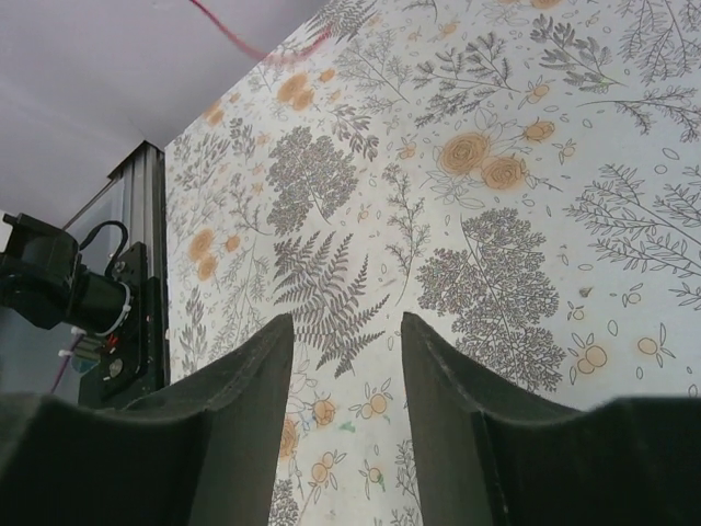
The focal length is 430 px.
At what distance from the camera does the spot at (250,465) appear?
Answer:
~8.9 cm
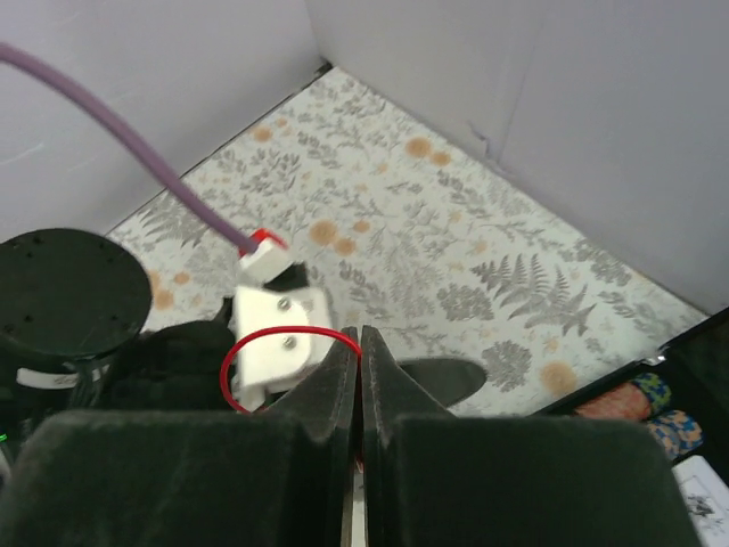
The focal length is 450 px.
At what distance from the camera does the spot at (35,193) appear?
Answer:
~61.8 cm
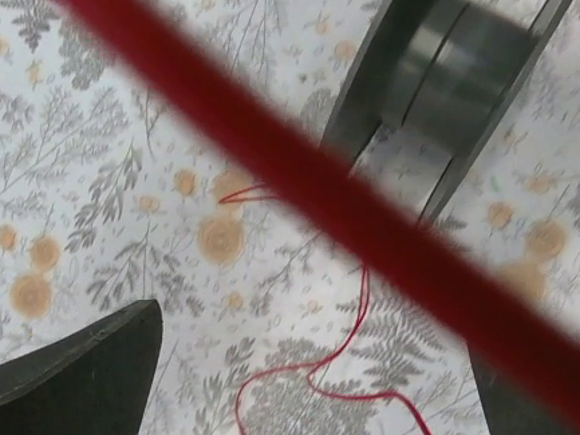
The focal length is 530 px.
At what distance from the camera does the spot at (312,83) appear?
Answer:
~42.2 cm
